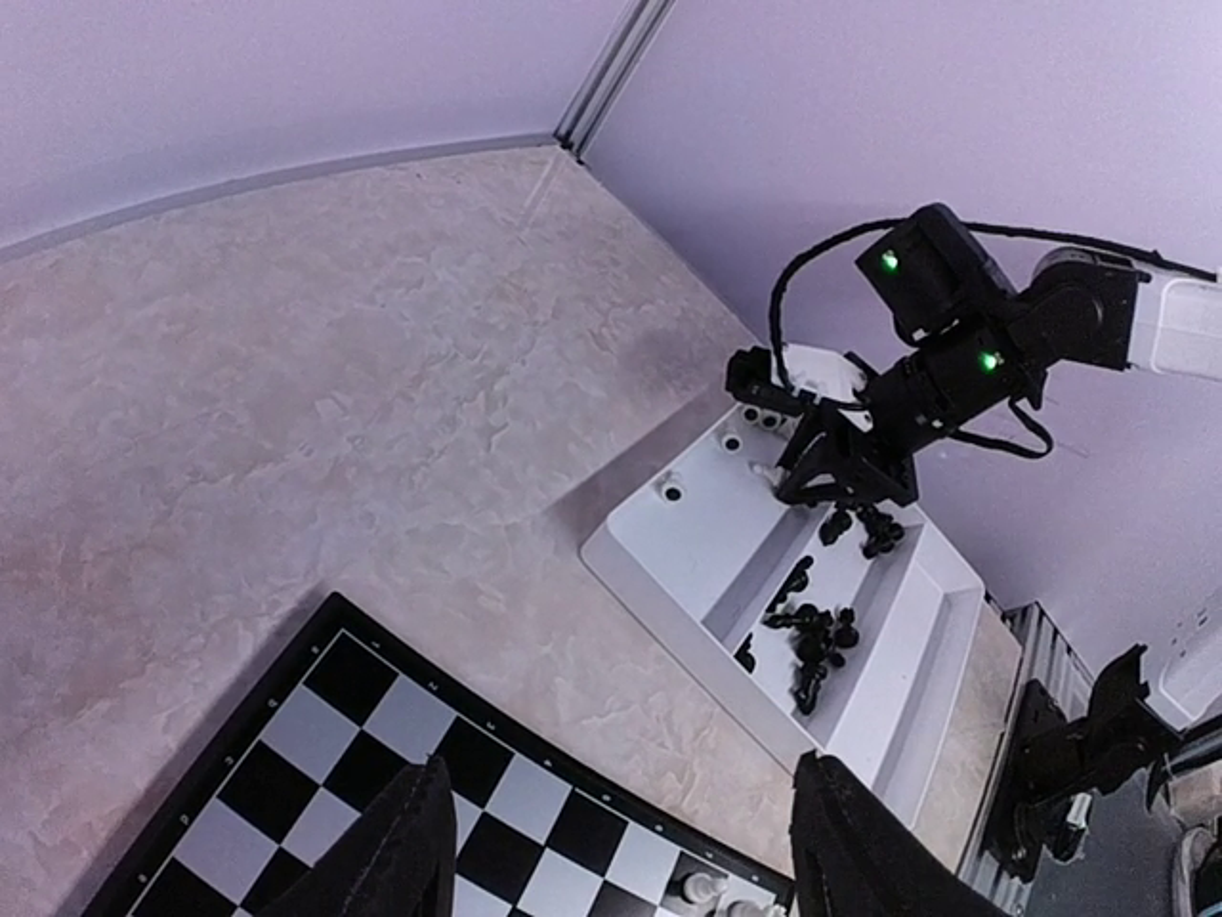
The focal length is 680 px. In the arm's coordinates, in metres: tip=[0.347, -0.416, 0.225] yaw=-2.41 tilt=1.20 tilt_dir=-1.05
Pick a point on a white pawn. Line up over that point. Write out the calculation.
White pawn: at (701, 889)
Going straight down, the gripper lands at: (387, 869)
Offset right in the image ≈ 0.145 m
Offset up in the image ≈ -0.004 m
Image right, in the arm's axes = (cos(yaw), sin(yaw)) = (cos(-2.41), sin(-2.41)) = (-0.744, -0.668)
Image up, in the arm's axes = (-sin(yaw), cos(yaw)) = (0.668, -0.744)
Move = offset right × image right + offset up × image up = 0.145 × (-0.744, -0.668) + (-0.004) × (0.668, -0.744) = (-0.111, -0.094) m
Target = tip + move = (0.347, -0.416) + (-0.111, -0.094) = (0.236, -0.510) m
Distance to move = √((-0.111)² + (-0.094)²) = 0.145 m
Lined up before moving (within 0.02 m)? 0.145 ≥ 0.02, so no
